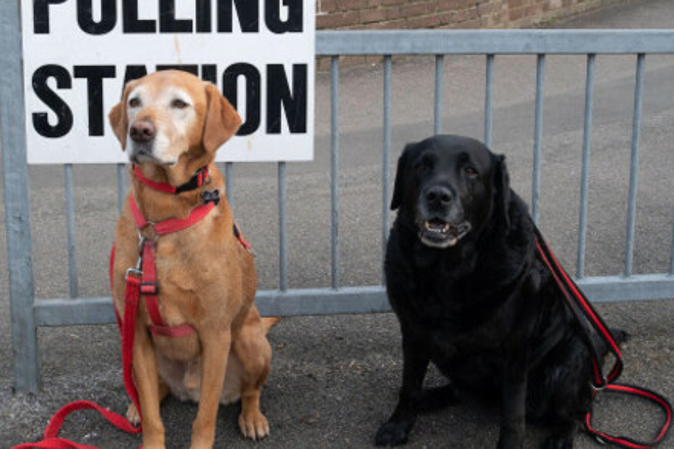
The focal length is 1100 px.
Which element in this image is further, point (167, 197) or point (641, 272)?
point (641, 272)

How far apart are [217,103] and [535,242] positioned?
120cm

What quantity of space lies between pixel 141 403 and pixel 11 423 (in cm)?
67

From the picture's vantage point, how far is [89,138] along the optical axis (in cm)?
400

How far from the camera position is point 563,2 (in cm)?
1389

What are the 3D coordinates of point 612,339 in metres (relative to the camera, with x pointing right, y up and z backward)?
(1.02, -0.43, -4.15)

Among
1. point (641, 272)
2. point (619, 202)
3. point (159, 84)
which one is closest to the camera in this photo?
point (159, 84)

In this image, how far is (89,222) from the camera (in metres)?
6.40

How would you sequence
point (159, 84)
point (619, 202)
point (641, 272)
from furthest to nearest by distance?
point (619, 202) → point (641, 272) → point (159, 84)

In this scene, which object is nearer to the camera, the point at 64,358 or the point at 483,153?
the point at 483,153

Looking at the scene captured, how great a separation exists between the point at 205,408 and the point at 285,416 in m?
0.59

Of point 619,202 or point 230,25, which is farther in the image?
point 619,202

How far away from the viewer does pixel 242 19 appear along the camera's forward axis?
3.99 m

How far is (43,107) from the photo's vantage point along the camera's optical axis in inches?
155

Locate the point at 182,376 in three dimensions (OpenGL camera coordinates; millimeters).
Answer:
(-565, -557, -4024)

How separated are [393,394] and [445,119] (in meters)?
4.62

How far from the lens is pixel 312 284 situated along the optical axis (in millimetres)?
5481

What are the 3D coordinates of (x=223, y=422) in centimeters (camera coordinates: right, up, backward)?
(-43, -74, -414)

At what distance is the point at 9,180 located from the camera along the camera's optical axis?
13.1 feet

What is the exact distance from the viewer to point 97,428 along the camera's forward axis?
13.3 ft

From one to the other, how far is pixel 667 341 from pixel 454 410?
120 centimetres

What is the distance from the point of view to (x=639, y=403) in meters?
4.35

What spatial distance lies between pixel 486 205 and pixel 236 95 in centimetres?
105
